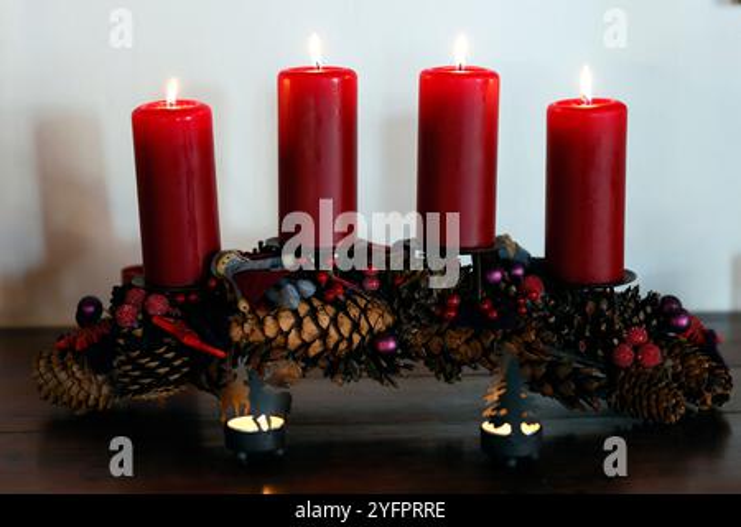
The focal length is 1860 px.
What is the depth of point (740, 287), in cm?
173.7
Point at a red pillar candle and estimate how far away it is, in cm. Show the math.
Pixel: (585, 188)
Opposite edges: (585, 284), (587, 69)
Span in pixels = √((587 − 585)² + (284 − 69)²) = 215 px
Real span ≈ 15.6 cm
Depth = focal length × real span ÷ span in pixels = 1860 × 15.6 ÷ 215 = 135.0 cm
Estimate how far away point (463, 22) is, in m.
1.649
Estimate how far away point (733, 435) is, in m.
1.362
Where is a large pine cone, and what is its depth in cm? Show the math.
Pixel: (315, 326)
Opposite edges: (233, 335), (392, 318)
Span in pixels = √((392 − 233)² + (335 − 318)²) = 160 px
Real span ≈ 11.6 cm
Depth = focal length × real span ÷ span in pixels = 1860 × 11.6 ÷ 160 = 134.8 cm
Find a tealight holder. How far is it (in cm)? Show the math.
Pixel: (511, 422)
Opposite edges: (511, 358), (512, 466)
Span in pixels = √((512 − 511)² + (466 − 358)²) = 108 px
Real span ≈ 7.7 cm
Depth = focal length × real span ÷ span in pixels = 1860 × 7.7 ÷ 108 = 132.6 cm
